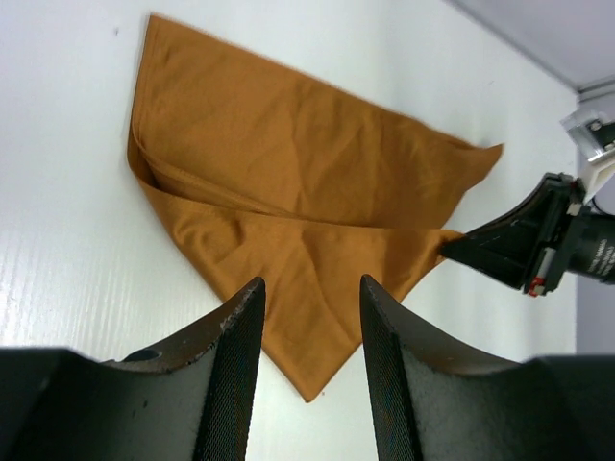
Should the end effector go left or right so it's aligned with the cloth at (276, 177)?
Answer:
left
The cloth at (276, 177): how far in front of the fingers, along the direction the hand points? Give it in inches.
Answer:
7.1 inches
